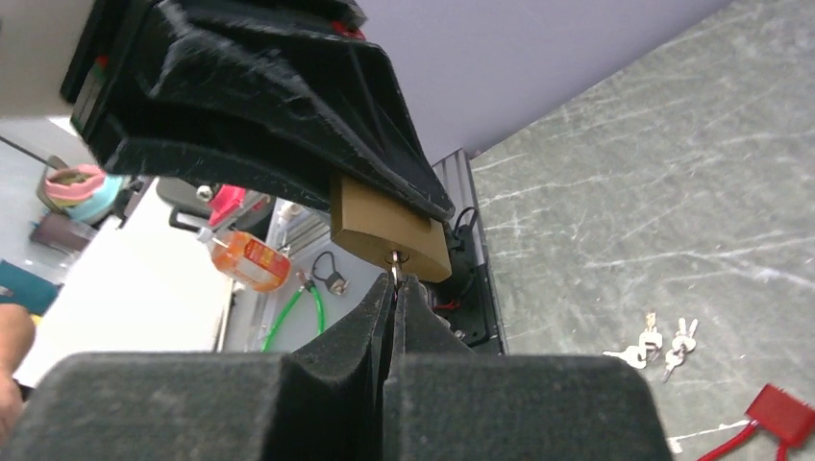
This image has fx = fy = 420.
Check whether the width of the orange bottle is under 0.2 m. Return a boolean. true
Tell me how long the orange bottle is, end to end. Probably 0.199 m.
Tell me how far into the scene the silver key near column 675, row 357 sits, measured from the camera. 0.382 m.
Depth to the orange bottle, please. The camera is 0.855 m from the orange bottle.
